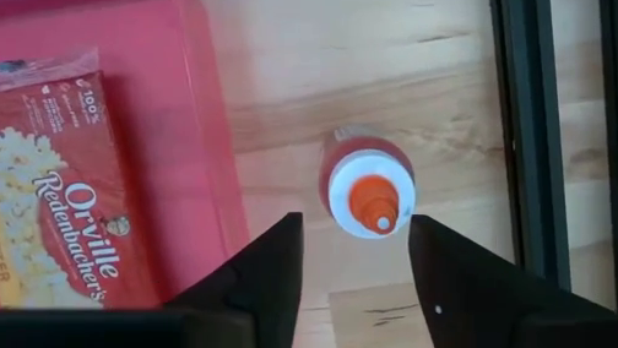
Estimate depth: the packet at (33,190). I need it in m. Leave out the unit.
0.21
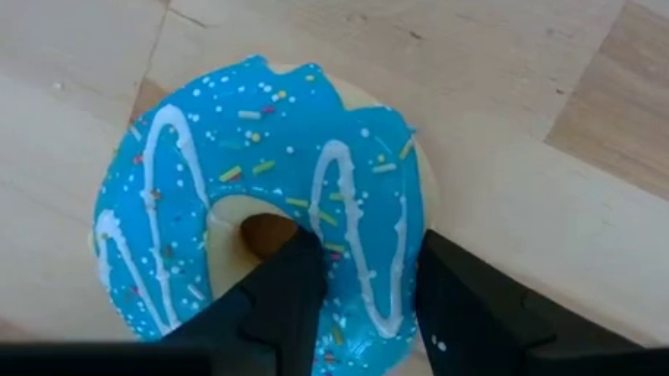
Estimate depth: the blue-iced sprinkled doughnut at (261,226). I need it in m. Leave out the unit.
0.11
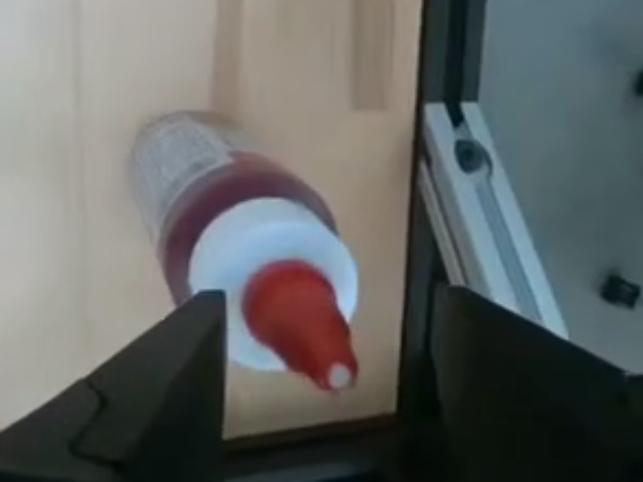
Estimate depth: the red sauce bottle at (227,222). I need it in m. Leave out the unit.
0.13
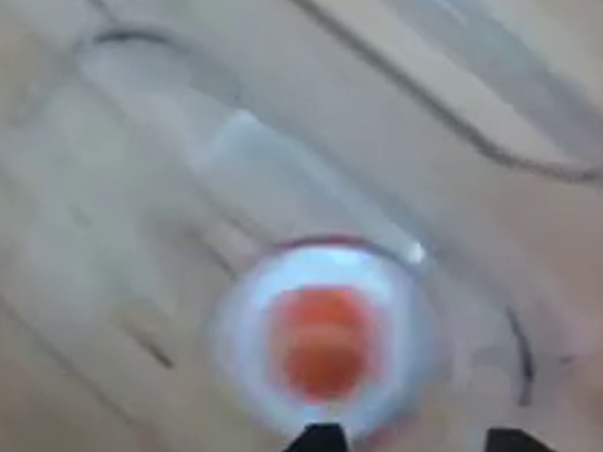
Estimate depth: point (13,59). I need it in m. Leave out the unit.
0.24
